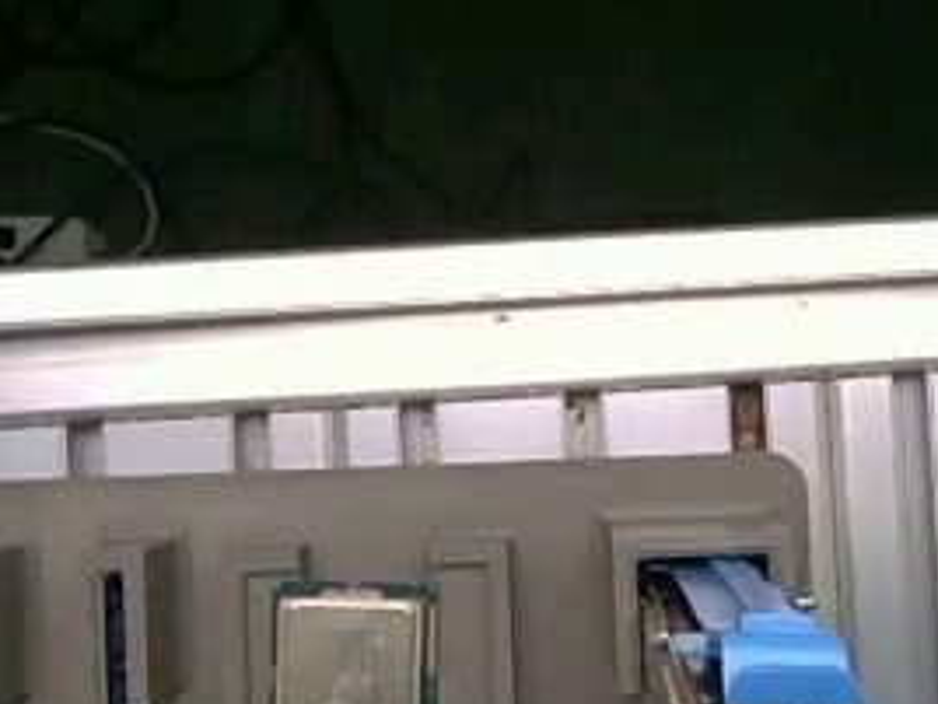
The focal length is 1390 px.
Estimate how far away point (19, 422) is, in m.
0.332
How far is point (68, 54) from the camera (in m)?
1.166
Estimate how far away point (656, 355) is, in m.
0.338
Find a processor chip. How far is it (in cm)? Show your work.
Position in the image: (355, 660)
Endpoints: (274, 665), (432, 665)
Size in the image = 432 − 274 = 158 px
Real size ≈ 3.5 cm
Depth = focal length × real size ÷ size in the image = 1390 × 3.5 ÷ 158 = 30.8 cm
